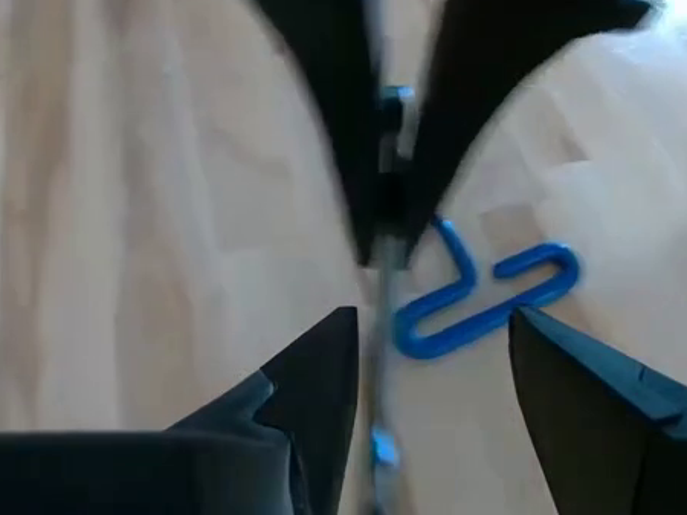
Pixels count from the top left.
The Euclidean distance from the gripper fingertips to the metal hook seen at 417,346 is 11 cm.
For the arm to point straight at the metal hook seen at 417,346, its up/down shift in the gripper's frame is 6 cm down.
